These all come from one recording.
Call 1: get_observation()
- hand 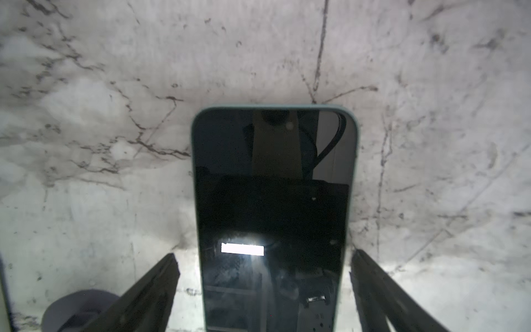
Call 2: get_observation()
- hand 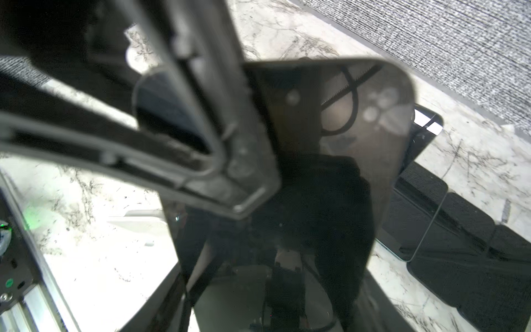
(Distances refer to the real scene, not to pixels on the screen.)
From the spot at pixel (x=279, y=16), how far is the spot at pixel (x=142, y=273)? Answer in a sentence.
The spot at pixel (x=279, y=16) and the spot at pixel (x=142, y=273) sit about 58.0 cm from each other.

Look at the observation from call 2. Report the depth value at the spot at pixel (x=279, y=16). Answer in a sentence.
The distance between the lens and the spot at pixel (x=279, y=16) is 46.9 cm.

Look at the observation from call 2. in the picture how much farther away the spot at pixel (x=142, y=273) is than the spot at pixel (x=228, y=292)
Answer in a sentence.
The spot at pixel (x=142, y=273) sits deeper in the scene than the spot at pixel (x=228, y=292), by 21.0 cm.

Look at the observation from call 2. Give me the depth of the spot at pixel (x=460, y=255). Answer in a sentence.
The range from the camera to the spot at pixel (x=460, y=255) is 27.1 cm.

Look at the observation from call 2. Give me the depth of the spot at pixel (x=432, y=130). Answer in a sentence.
From where the picture was taken, the spot at pixel (x=432, y=130) is about 17.8 cm away.

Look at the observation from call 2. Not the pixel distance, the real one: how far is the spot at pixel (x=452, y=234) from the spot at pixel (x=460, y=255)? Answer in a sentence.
The real-world distance between the spot at pixel (x=452, y=234) and the spot at pixel (x=460, y=255) is approximately 2.6 cm.

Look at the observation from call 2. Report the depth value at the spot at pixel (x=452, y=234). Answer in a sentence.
The spot at pixel (x=452, y=234) appears at a camera distance of 28.0 cm.

